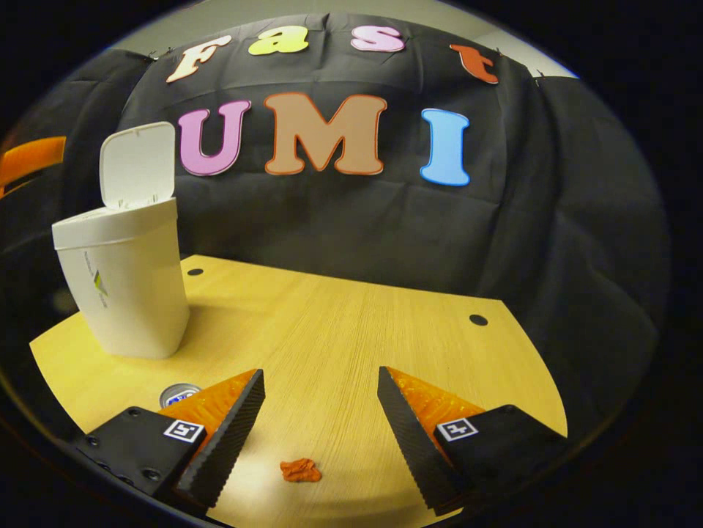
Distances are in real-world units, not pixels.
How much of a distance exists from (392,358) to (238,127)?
0.870 metres

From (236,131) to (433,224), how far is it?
72.6 cm

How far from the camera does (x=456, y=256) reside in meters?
0.742

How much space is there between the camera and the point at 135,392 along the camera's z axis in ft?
0.645

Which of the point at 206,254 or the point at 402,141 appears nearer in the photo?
the point at 402,141

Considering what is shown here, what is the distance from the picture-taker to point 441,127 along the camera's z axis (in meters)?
0.602

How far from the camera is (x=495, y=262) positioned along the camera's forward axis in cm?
73.2

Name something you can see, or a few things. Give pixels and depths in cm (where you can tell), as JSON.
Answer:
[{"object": "pop can", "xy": [179, 394]}, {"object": "bin", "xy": [125, 286], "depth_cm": 22.1}, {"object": "small orange crumpled paper", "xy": [302, 470]}, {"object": "wooden table", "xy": [330, 323], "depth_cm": 48.3}]

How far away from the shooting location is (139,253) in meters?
0.231

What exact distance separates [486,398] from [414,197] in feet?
2.015

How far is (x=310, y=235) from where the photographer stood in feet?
2.489

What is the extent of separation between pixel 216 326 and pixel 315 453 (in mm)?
335

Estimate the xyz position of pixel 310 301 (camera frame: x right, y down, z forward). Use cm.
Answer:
(-9.8, 9.9, 56.6)

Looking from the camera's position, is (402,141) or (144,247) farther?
(402,141)

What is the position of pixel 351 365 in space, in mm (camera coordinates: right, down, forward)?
(5, 190, 371)

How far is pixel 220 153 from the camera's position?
2.161 ft

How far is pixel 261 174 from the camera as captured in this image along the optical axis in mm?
689

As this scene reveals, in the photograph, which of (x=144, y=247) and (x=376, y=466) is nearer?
(x=376, y=466)
